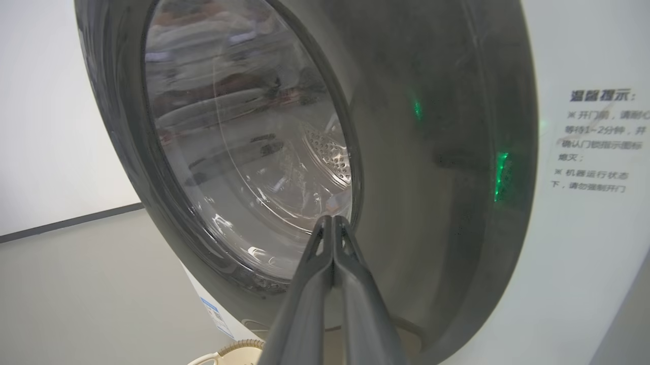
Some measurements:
Operator: is the spot at pixel (x=161, y=252) behind the spot at pixel (x=596, y=178) depth-wise
Format: JSON
Robot: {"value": true}
Operator: is the notice located at (x=599, y=142) behind the spot at pixel (x=575, y=292) depth-wise
Format: JSON
Robot: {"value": false}
Operator: is the spot at pixel (x=235, y=351) behind the spot at pixel (x=564, y=247) depth-wise
Format: JSON
Robot: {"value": true}
Operator: is the spot at pixel (x=123, y=259) behind the spot at pixel (x=567, y=318) depth-wise
Format: JSON
Robot: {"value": true}
Operator: How far apart are the spot at pixel (x=567, y=318) and the spot at pixel (x=161, y=252) in real space, point to point in centimetres? Format: JSON
Robot: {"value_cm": 111.3}
Operator: what's the real distance the notice located at (x=599, y=142) to the spot at pixel (x=564, y=247)
In centimetres, please. Format: JSON
Robot: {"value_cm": 5.2}
